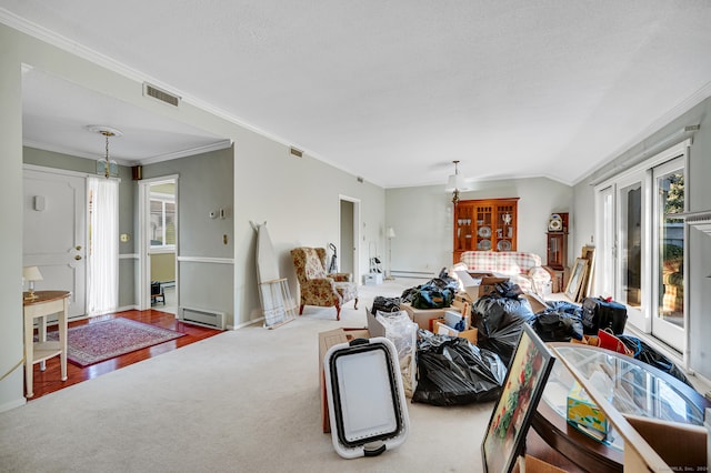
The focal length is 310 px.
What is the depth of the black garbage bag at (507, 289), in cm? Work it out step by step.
Endpoints: (494, 287), (522, 292)
Actual size ≈ 27.4 cm
Size in the image = √((522 - 494)² + (292 - 287)²) = 28 px
Depth = focal length × actual size / size in the image = 310 × 27.4 / 28 = 303.4 cm
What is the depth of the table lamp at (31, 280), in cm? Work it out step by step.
Endpoints: (30, 266), (33, 300)
Actual size ≈ 27.1 cm
Size in the image = √((33 - 30)² + (300 - 266)²) = 34 px
Depth = focal length × actual size / size in the image = 310 × 27.1 / 34 = 247.1 cm
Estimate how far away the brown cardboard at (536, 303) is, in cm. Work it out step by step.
Endpoints: (526, 293), (539, 313)
Actual size ≈ 24.5 cm
Size in the image = √((539 - 526)² + (313 - 293)²) = 24 px
Depth = focal length × actual size / size in the image = 310 × 24.5 / 24 = 316.5 cm
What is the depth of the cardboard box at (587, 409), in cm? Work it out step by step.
Endpoints: (567, 394), (605, 440)
Actual size ≈ 20.6 cm
Size in the image = √((605 - 567)² + (440 - 394)²) = 60 px
Depth = focal length × actual size / size in the image = 310 × 20.6 / 60 = 106.4 cm
